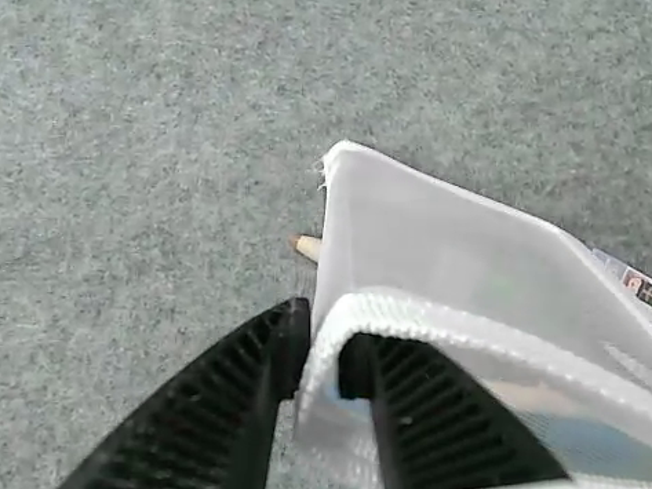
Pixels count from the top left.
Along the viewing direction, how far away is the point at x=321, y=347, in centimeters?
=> 13.3 centimeters.
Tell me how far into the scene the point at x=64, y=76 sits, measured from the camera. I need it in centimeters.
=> 32.4 centimeters.
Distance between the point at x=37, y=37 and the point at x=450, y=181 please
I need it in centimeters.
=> 22.6 centimeters.
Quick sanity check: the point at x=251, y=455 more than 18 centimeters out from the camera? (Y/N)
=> N.
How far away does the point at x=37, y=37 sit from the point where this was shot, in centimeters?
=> 32.9 centimeters.
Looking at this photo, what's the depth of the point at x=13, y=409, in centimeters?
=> 28.6 centimeters.
